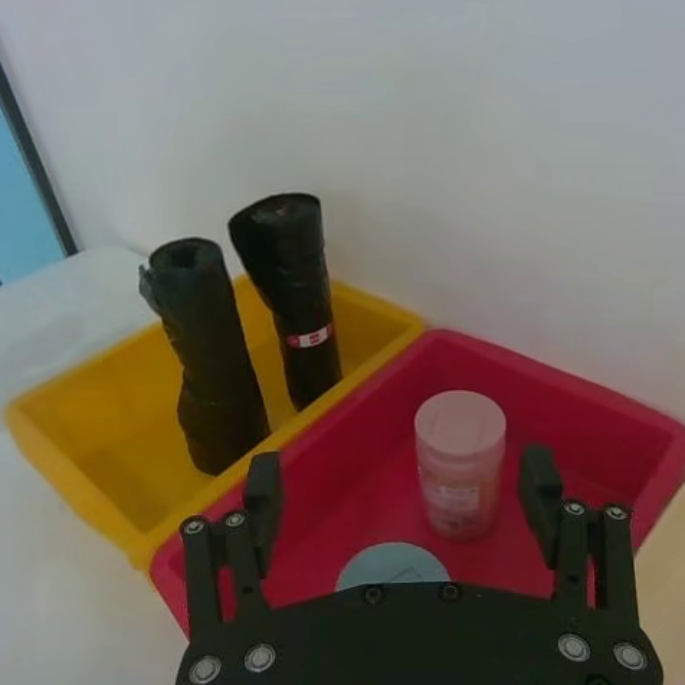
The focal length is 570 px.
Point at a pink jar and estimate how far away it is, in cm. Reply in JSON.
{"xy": [461, 461], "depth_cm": 29.6}
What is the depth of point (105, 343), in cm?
55.9
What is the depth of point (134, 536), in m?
0.283
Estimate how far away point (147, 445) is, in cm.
43.0
